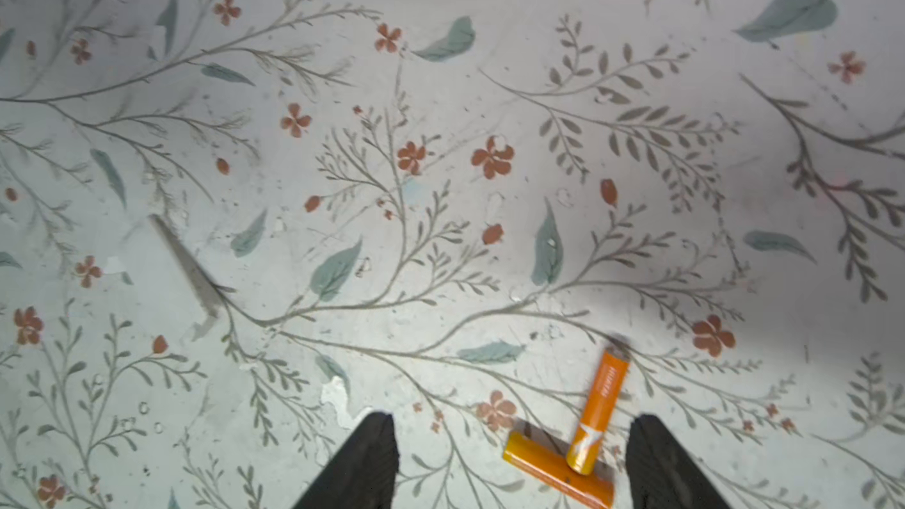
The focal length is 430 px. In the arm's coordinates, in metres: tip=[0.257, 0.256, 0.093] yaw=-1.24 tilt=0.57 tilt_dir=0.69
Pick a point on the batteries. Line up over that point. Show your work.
Batteries: at (588, 445)
Where the gripper would land: (551, 342)
Offset right in the image ~ 0.014 m
Offset up in the image ~ -0.032 m
Image right, in the arm's axes = (cos(yaw), sin(yaw)) = (cos(-1.24), sin(-1.24)) = (0.325, -0.946)
Image up, in the arm's axes = (-sin(yaw), cos(yaw)) = (0.946, 0.325)
Move = offset right * image right + offset up * image up = 0.014 * (0.325, -0.946) + (-0.032) * (0.946, 0.325) = (-0.026, -0.024) m
Target = tip + move = (0.257, 0.256) + (-0.026, -0.024) = (0.231, 0.232) m
Length of the move = sqrt((-0.026)**2 + (-0.024)**2) = 0.035 m
Lined up before moving (within 0.02 m)? 0.035 >= 0.02, so no
